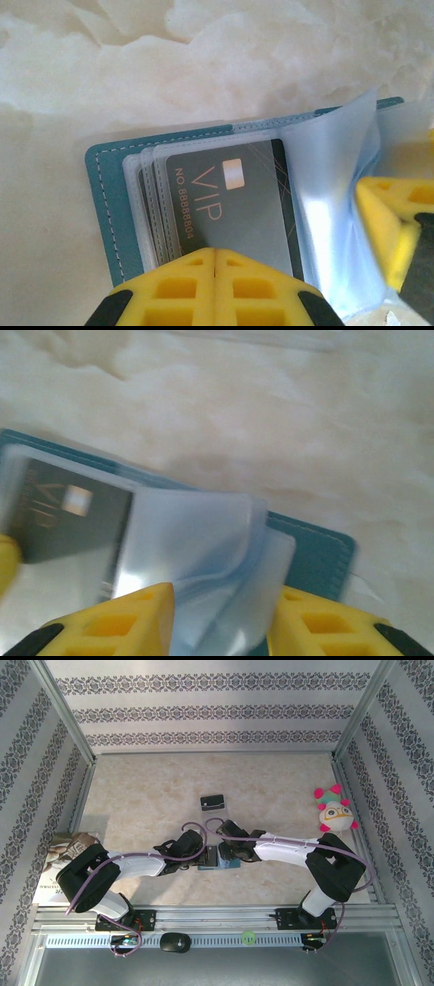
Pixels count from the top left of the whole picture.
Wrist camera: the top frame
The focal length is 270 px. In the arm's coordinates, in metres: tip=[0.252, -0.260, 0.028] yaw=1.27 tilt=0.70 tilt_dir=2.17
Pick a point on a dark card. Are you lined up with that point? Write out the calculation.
Dark card: at (237, 204)
Spot straight below the gripper: (196, 252)
Error right in the picture: about 0.013 m
Error up in the picture: about 0.020 m
Picture right, in the arm's axes = (cos(yaw), sin(yaw)) = (cos(1.27), sin(1.27)) = (0.296, 0.955)
Picture up, in the arm's axes = (-sin(yaw), cos(yaw)) = (-0.955, 0.296)
Move = error right * picture right + error up * picture up = 0.013 * (0.296, 0.955) + 0.020 * (-0.955, 0.296) = (-0.015, 0.018) m
Goal = tip + move = (0.252, -0.260) + (-0.015, 0.018) = (0.237, -0.242) m
Distance to move = sqrt((-0.015)^2 + 0.018^2) = 0.023 m
Lined up (within 0.02 m)? 0.023 >= 0.02, so no
